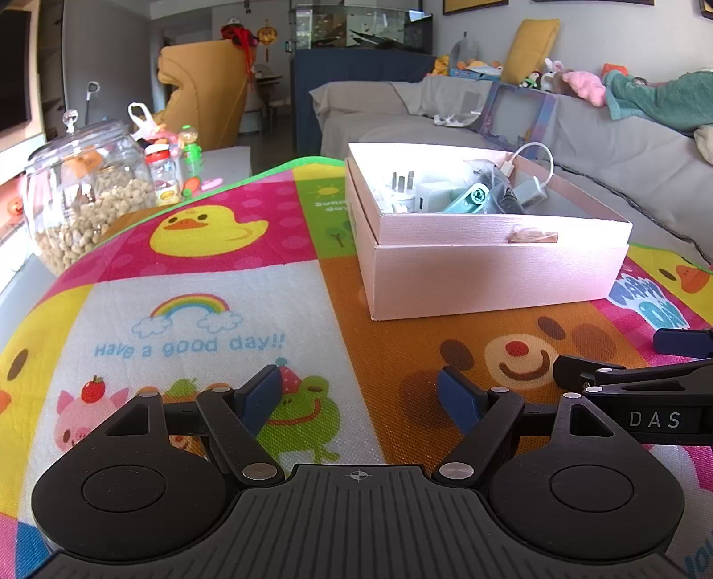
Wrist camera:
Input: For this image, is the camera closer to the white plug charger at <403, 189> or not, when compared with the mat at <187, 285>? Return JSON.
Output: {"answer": false}
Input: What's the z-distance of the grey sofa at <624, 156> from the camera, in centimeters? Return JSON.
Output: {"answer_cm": 68.2}
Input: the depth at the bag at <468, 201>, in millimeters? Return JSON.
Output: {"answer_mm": 258}
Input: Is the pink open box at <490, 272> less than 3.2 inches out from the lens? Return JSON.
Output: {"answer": false}
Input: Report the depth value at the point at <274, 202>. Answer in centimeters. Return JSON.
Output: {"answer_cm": 35.9}
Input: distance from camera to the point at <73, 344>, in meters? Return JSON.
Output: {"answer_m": 0.165}
